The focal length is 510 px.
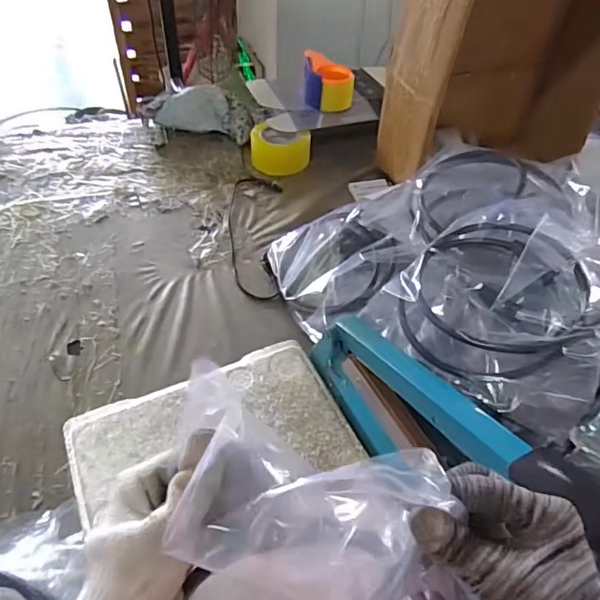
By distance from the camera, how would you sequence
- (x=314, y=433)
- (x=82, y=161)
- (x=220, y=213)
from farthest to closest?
(x=82, y=161) > (x=220, y=213) > (x=314, y=433)

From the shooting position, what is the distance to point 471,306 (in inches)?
23.19

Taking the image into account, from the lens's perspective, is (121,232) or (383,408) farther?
(121,232)

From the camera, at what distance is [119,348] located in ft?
2.313

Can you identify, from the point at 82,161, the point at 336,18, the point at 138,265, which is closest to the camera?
the point at 138,265

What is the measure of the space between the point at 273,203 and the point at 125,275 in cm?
30.4

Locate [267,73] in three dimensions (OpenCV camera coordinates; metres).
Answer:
(-0.117, -0.809, 1.803)

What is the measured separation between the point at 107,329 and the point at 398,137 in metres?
0.603

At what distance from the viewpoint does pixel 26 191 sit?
935 millimetres

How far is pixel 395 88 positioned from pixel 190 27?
72.5cm

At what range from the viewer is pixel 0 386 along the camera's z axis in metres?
0.648

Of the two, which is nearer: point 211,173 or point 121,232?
point 121,232

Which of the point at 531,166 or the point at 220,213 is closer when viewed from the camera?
the point at 531,166

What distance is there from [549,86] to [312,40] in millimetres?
931

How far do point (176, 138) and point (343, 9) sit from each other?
0.873 m

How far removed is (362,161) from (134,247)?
0.467 metres

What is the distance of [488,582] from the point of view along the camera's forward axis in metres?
0.244

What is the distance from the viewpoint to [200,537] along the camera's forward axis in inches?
11.17

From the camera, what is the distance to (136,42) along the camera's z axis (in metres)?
2.262

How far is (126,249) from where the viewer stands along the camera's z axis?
2.758 ft

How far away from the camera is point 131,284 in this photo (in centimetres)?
78.2

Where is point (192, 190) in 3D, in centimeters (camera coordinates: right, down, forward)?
(-20.4, -20.7, 95.5)

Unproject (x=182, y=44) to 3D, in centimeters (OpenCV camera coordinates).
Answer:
(-31.6, -68.5, 135.4)
